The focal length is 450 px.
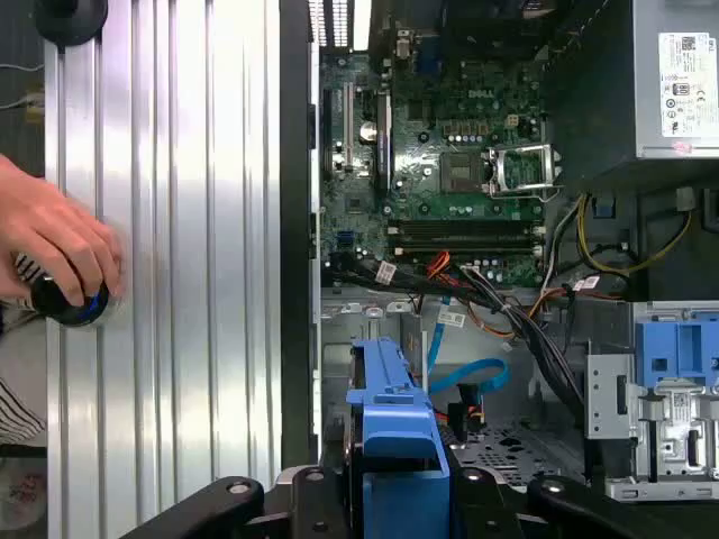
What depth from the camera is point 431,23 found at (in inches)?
16.26

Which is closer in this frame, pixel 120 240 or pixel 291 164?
pixel 291 164

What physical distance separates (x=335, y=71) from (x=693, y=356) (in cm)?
40.8

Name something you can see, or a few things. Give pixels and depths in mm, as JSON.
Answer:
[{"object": "ribbed aluminium table", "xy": [180, 225], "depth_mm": 479}, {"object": "round black knob", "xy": [74, 305], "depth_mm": 420}]

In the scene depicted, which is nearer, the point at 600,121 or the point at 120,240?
the point at 600,121

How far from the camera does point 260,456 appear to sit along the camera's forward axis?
47.7cm

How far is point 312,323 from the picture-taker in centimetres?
30.7

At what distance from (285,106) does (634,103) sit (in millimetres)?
257

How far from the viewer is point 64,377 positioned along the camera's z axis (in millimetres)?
480

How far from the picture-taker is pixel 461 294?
40.5 centimetres

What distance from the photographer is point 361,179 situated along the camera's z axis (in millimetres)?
465

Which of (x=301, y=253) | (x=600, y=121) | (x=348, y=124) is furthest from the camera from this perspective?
(x=348, y=124)

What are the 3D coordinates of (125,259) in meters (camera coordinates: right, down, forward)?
(-0.249, -0.016, 0.477)

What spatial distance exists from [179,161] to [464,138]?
30.5 cm

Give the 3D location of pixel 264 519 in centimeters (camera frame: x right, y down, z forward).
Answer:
(-2.1, 5.7, 10.3)

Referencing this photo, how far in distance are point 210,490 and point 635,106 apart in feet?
1.225

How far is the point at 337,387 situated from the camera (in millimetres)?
472

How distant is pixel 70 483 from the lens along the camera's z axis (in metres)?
0.474
